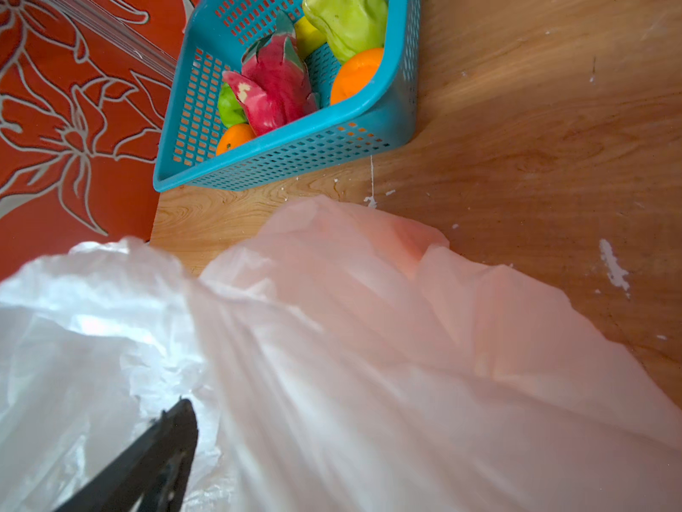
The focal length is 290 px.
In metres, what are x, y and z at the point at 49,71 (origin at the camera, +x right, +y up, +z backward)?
(-0.561, 0.332, -0.517)

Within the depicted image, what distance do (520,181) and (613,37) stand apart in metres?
0.10

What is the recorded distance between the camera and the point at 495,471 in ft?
0.28

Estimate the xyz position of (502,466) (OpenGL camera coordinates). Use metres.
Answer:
(0.041, -0.050, -0.076)

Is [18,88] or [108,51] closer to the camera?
[18,88]

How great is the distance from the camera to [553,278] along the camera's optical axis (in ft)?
0.61

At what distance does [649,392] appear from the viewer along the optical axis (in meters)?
0.14

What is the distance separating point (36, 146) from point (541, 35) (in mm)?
777

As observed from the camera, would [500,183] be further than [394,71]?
Yes

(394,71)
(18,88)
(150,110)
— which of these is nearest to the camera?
(394,71)

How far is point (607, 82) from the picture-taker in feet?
0.61

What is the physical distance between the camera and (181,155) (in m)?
0.38

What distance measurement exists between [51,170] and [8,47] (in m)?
0.20

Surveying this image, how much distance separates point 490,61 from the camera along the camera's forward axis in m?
0.23

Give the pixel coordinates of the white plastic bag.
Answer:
(329, 332)

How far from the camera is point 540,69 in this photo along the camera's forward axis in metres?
0.21

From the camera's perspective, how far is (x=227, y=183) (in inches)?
14.53

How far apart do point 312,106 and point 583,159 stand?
248 millimetres
